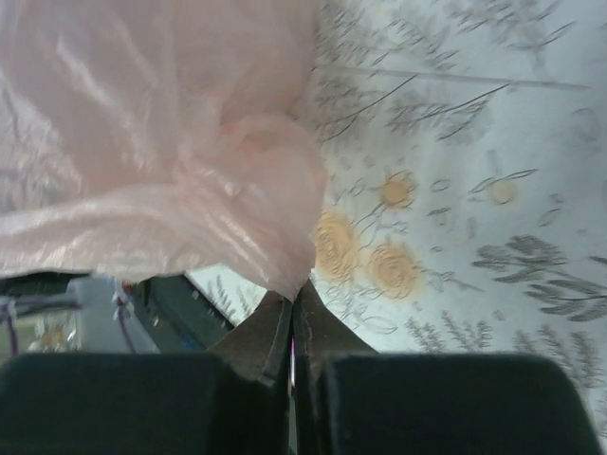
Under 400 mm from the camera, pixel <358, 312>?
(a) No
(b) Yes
b
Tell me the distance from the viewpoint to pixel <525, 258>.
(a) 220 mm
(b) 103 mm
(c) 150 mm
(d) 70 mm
c
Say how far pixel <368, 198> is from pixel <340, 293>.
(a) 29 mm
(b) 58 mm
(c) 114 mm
b
